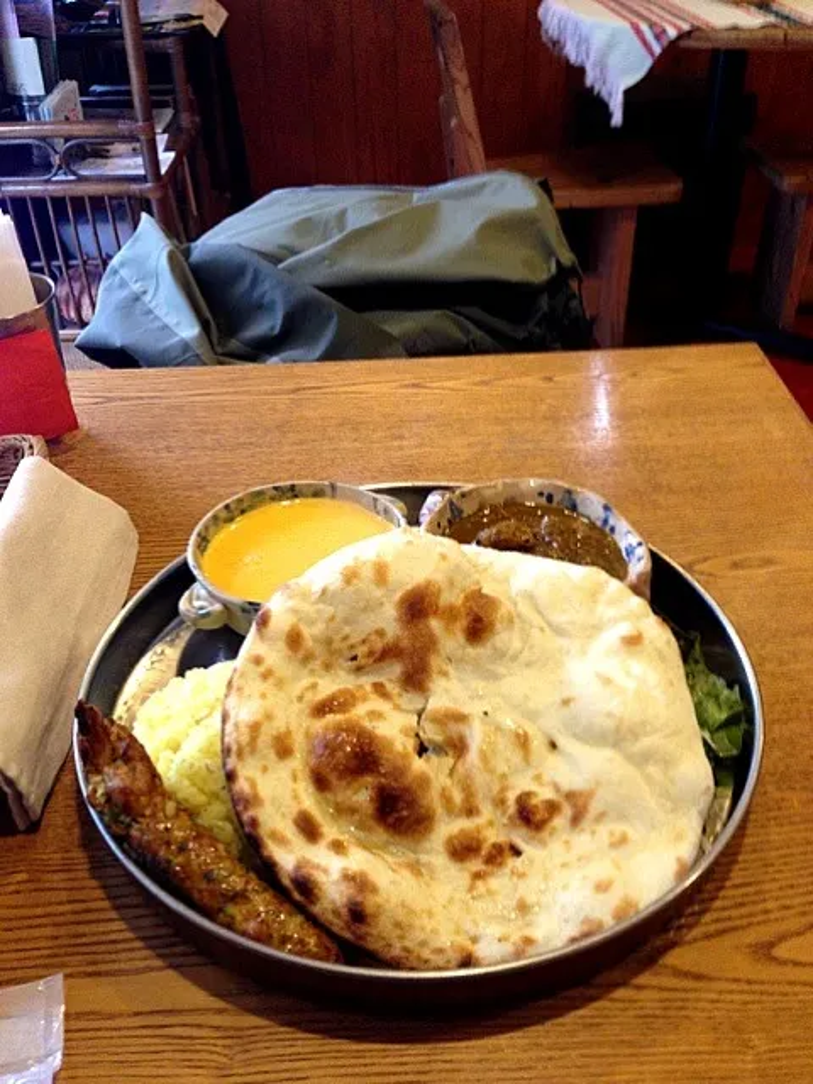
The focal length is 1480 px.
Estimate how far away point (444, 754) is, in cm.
61.6
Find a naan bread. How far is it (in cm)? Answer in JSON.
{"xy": [464, 749], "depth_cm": 61.4}
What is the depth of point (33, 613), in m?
0.71
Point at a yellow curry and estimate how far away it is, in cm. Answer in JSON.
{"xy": [283, 542], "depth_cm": 76.6}
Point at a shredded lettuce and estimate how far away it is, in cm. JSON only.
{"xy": [715, 710], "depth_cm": 66.8}
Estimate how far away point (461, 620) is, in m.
0.64
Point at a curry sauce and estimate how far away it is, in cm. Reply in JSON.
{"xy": [541, 534], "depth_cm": 73.9}
